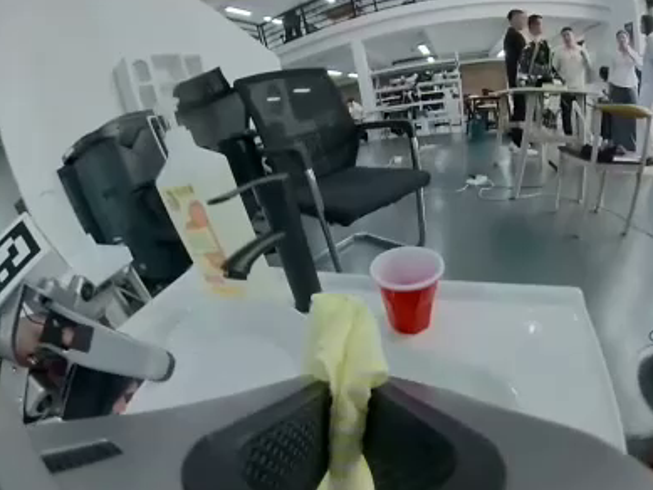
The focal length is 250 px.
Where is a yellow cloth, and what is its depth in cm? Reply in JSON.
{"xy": [341, 331], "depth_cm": 10.8}
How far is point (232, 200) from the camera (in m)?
0.322
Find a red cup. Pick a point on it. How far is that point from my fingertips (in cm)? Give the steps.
Where the fingertips would meet: at (339, 368), depth: about 10.7 cm
Red cup: at (408, 274), depth: about 28.1 cm
Ahead = object depth - fingertip depth = 28.1 - 10.7 = 17.4 cm
Right of the fingertips: about 6.8 cm
Down from the fingertips: about -2.5 cm
Total distance = sqrt(ahead^2 + right^2 + down^2) = sqrt(17.4^2 + 6.8^2 + (-2.5)^2) = 18.8 cm
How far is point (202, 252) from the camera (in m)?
0.329
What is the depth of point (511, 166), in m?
2.248
